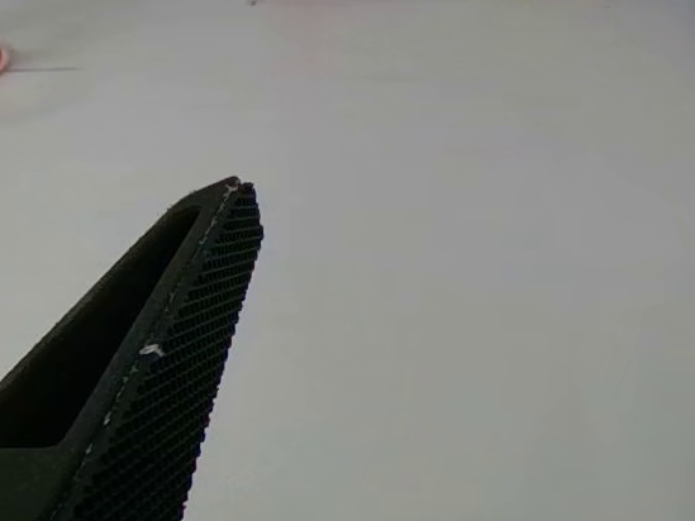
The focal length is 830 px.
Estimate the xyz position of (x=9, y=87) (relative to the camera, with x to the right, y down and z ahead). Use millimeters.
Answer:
(-184, -97, 499)

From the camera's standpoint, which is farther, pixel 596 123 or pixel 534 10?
pixel 534 10

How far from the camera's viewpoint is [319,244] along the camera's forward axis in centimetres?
34.9

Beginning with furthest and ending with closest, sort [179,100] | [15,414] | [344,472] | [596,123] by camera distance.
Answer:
[179,100] > [596,123] > [344,472] > [15,414]

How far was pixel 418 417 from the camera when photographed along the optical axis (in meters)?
0.271

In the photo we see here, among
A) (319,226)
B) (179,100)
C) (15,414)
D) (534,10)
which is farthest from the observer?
(534,10)

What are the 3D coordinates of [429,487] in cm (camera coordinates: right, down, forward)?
(2.5, 6.8, 25.0)

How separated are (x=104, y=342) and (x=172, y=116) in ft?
1.187

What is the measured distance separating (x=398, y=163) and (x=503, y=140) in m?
0.052

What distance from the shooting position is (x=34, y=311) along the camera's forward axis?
343 mm

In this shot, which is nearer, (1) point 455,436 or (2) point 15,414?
(2) point 15,414

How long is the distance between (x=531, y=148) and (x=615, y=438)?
17.0 cm

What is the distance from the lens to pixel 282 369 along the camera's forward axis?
0.297m

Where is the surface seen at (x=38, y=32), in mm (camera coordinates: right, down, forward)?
(-189, -144, 557)

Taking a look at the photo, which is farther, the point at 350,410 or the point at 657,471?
the point at 350,410

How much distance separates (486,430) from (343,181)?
157mm

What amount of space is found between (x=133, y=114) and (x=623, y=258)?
0.270 m

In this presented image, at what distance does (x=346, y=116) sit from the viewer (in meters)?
0.425

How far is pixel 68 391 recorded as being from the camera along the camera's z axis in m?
0.096

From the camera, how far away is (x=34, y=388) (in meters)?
0.092

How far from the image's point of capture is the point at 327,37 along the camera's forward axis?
1.651 feet

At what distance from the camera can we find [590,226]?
331 millimetres

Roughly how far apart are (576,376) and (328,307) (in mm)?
97
